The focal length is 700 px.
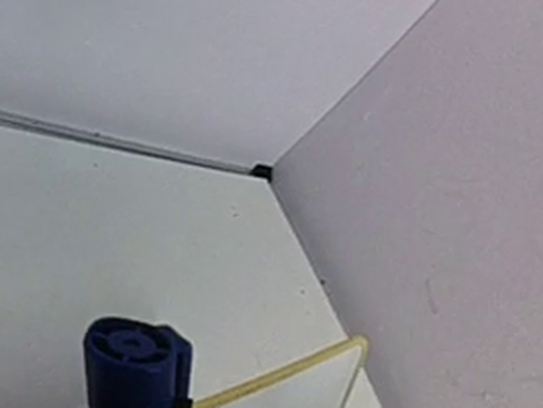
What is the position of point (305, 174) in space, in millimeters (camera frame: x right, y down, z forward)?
(48, -42, 1000)

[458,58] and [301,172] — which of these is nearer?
[458,58]

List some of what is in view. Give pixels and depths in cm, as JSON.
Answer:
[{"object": "short blue marker cap", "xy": [135, 400], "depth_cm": 8.6}]

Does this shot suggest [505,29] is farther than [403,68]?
No

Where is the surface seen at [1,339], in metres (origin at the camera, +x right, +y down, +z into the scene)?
(-0.211, 0.114, 0.522)

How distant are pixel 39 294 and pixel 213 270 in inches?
9.38

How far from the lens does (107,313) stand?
62.5 cm

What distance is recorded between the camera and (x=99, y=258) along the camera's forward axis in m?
0.66

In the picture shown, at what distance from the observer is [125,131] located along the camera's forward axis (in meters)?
0.83

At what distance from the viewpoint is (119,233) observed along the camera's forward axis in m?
0.71

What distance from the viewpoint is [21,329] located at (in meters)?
0.54

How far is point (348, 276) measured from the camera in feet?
3.04

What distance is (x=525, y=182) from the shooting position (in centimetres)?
79.3

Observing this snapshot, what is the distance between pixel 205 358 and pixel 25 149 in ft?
0.92

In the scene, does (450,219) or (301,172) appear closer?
(450,219)

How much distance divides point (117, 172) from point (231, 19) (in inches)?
8.49

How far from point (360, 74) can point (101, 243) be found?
0.46m

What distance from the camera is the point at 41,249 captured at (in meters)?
0.61
